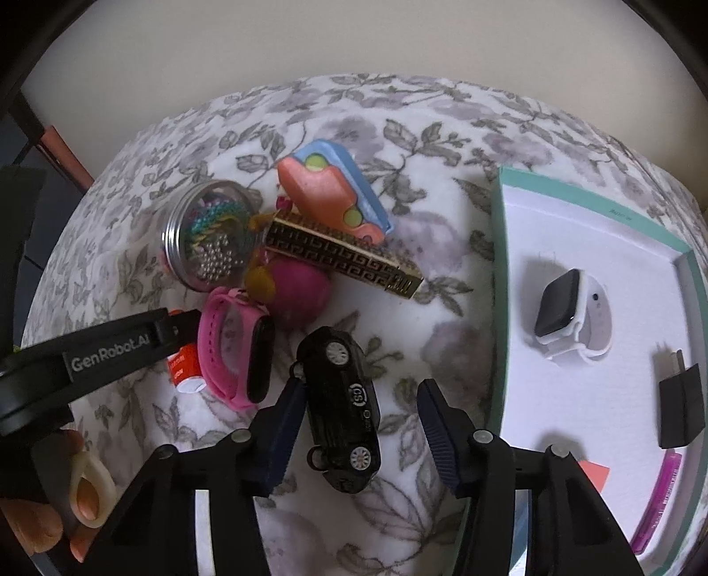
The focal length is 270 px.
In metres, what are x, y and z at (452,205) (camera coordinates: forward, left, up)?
(0.169, -0.064, 0.073)

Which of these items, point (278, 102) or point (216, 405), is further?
point (278, 102)

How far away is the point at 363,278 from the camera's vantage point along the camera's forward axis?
0.443 feet

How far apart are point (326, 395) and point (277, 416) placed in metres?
0.03

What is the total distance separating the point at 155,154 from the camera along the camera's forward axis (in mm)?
306

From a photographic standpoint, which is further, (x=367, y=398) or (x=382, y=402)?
(x=382, y=402)

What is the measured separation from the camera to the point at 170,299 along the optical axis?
17.8 cm

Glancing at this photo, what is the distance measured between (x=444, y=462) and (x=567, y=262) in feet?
0.49

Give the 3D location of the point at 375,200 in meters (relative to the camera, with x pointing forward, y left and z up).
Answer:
(0.148, -0.009, 0.064)

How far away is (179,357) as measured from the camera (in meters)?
0.14

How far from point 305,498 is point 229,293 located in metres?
0.12

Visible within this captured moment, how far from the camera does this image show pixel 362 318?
14.9 cm

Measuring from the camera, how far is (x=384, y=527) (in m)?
0.11

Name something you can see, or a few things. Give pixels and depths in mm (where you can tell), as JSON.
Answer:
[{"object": "black plug adapter", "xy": [682, 406]}, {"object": "purple pen", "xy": [659, 504]}, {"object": "magenta ball", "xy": [300, 288], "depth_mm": 127}, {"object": "white smartwatch", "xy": [570, 317], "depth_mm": 97}]

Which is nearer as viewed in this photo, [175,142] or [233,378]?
[233,378]

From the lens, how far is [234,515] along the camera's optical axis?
0.04 metres

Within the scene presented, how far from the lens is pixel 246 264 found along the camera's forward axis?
0.534 ft

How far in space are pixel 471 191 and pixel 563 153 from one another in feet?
0.46
